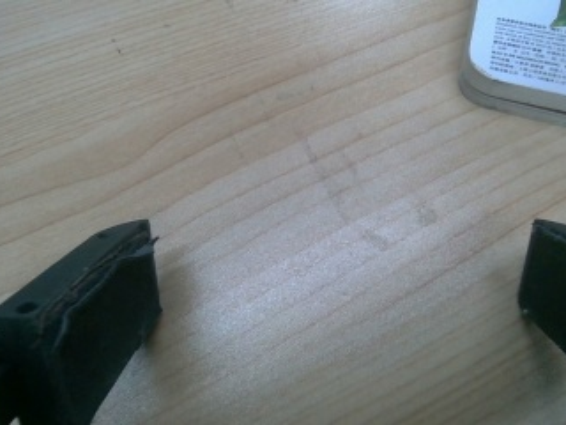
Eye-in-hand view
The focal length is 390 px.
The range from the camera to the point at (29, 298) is 5.9 centimeters.
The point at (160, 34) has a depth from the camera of 13.7 centimeters.
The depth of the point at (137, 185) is 11.4 centimeters.
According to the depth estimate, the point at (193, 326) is 9.7 centimeters from the camera.
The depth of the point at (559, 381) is 8.8 centimeters.
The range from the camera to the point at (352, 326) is 9.6 centimeters.
